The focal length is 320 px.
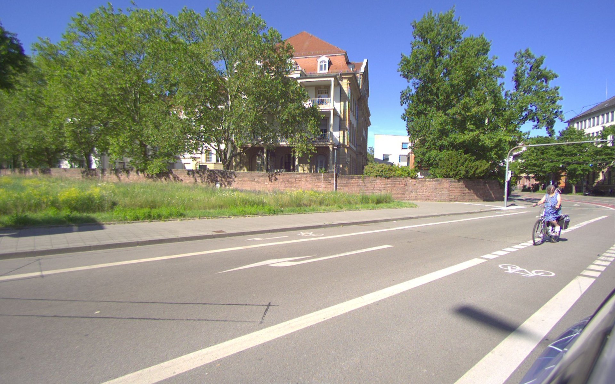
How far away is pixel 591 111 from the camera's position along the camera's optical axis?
77845mm

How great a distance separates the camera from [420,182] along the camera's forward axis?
101 feet

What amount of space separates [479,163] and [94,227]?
32.3 metres

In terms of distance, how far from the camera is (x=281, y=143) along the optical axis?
4138 cm

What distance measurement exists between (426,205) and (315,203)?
916 centimetres

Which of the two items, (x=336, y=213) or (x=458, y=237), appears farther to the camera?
(x=336, y=213)

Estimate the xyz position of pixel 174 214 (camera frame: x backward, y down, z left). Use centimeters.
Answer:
(-1166, 92, 471)

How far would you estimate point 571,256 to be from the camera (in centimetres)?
720

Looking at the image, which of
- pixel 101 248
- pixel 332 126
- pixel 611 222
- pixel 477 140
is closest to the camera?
pixel 101 248

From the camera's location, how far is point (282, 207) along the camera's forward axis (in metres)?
16.6

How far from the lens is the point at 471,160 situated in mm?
30638

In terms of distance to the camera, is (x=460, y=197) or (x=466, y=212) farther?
(x=460, y=197)

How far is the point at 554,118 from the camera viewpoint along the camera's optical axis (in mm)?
30648

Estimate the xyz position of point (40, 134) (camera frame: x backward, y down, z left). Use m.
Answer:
(-35.73, -5.78, 29.53)

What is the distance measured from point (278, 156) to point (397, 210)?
28132mm

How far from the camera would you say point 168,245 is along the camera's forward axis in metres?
7.99

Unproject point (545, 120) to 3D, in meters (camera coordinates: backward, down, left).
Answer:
(-29.76, -6.12, -22.71)

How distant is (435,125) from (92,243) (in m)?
39.3

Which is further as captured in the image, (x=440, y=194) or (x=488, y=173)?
(x=488, y=173)

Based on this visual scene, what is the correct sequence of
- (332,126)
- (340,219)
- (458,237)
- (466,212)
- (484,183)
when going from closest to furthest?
(458,237) → (340,219) → (466,212) → (484,183) → (332,126)

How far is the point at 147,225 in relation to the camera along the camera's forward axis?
396 inches

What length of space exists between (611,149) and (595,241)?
67.1m

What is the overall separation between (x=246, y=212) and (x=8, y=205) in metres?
7.67
